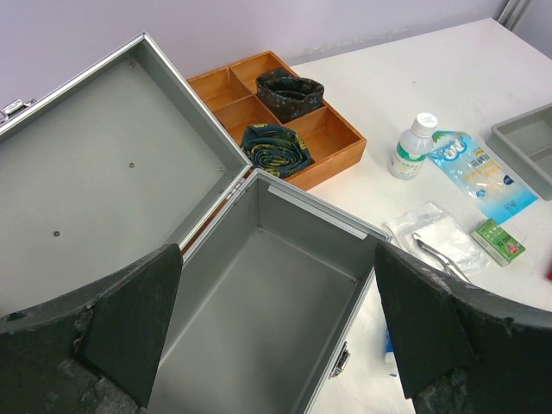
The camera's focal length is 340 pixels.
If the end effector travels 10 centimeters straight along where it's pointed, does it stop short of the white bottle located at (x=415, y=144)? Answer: Yep
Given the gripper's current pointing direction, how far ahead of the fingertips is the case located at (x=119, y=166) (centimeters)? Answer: 14.3 centimeters
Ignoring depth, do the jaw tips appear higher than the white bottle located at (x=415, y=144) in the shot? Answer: Nope
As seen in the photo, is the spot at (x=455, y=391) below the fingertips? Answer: Yep
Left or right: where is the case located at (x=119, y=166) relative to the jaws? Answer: Left
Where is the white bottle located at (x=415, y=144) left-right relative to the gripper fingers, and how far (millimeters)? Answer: 187 millimeters right
